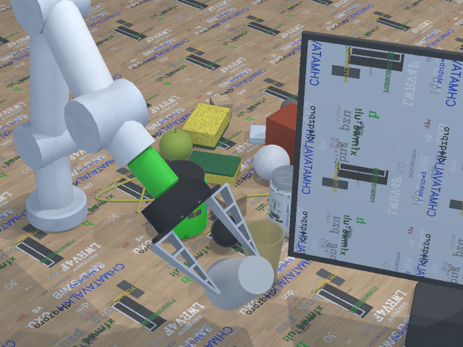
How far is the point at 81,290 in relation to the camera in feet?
4.743

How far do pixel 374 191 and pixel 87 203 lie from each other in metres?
0.569

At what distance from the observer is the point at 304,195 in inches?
52.62

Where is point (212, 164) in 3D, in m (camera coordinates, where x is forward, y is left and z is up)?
(1.692, 0.035, 0.017)

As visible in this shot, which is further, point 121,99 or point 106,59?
point 106,59

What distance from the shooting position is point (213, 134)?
1.760 meters

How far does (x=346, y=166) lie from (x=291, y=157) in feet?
1.427

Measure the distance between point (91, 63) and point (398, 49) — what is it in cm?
41.9

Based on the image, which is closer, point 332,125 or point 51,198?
point 332,125

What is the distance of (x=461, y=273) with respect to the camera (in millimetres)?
1334

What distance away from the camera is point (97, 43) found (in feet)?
7.038

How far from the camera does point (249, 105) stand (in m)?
1.924

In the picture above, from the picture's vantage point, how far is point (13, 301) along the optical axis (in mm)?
1423

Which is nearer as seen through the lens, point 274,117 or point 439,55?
point 439,55

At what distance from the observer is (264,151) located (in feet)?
5.468

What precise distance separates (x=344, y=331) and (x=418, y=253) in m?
0.165

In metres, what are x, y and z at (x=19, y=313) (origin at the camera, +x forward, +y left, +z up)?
(1.402, 0.324, -0.214)
